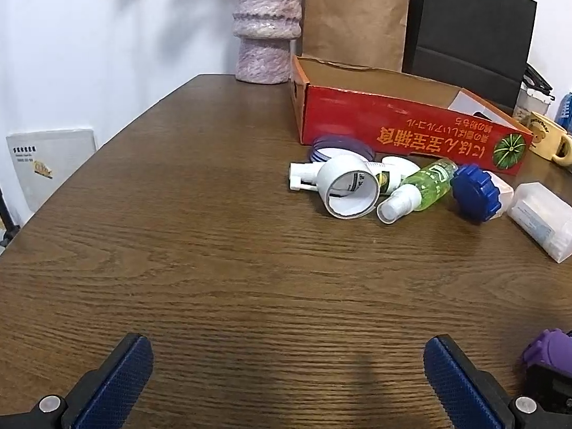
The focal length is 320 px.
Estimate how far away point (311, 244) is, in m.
0.219
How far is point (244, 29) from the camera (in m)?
0.477
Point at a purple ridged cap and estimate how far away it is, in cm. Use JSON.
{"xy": [554, 349], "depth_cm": 13.7}
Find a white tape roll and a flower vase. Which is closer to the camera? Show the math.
White tape roll: at (345, 170), depth ≈ 22.0 cm
Flower vase: at (267, 15), depth ≈ 45.4 cm
Comparison: 22.0 < 45.4
Answer: white tape roll
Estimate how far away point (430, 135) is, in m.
0.333
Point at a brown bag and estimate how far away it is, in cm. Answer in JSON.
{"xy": [354, 10], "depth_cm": 48.6}
